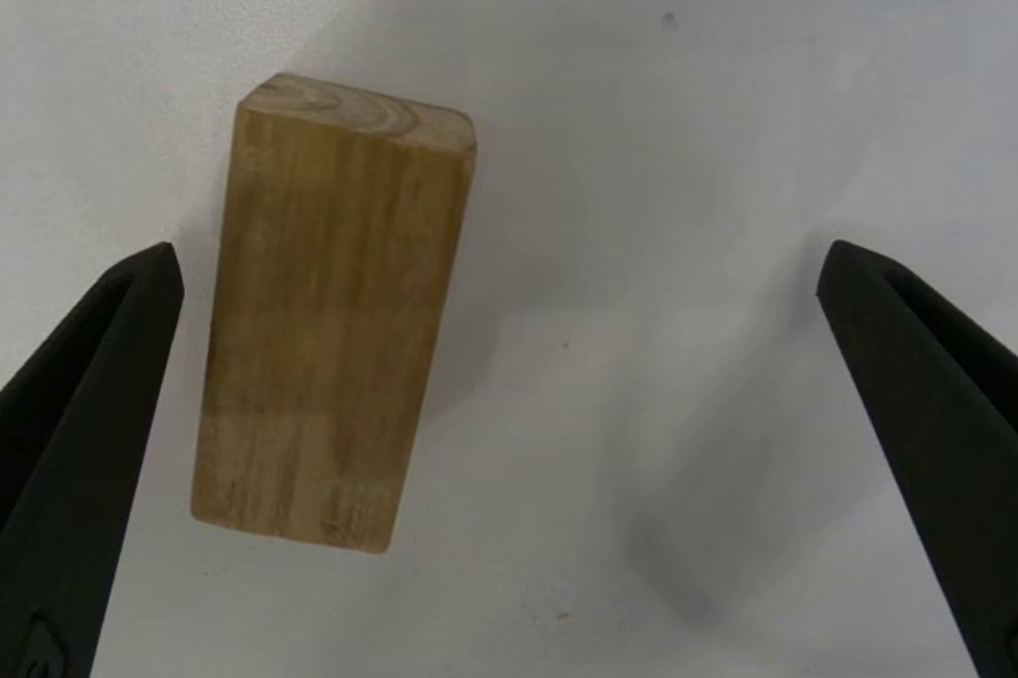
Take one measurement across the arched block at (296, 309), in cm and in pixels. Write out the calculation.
Actual size ~ 2.8 cm
Edges: (216, 293), (437, 337)
Size in pixels = sqrt((437 - 216)**2 + (337 - 293)**2) = 225 px
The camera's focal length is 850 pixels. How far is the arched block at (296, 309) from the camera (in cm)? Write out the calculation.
Distance = focal length * actual size / size in pixels = 850 * 2.8 / 225 = 10.6 cm
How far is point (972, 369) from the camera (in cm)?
9.6
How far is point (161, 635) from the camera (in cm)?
16.6
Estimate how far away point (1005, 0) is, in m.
0.12
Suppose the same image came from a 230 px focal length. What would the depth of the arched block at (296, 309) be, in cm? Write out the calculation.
Distance = focal length * actual size / size in pixels = 230 * 2.8 / 225 = 2.9 cm
